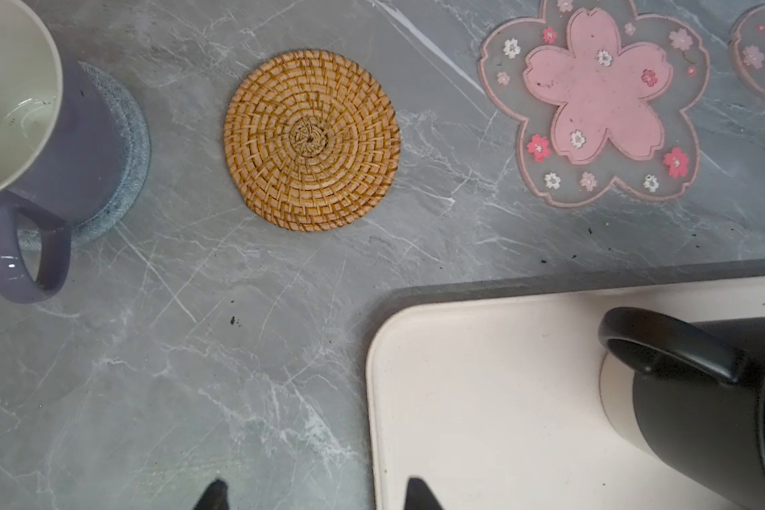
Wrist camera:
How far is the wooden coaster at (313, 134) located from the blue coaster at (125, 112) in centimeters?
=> 11.2
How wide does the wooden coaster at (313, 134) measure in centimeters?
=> 10.6
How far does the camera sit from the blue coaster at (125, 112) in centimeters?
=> 26.9
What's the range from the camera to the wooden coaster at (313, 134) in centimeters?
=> 27.6
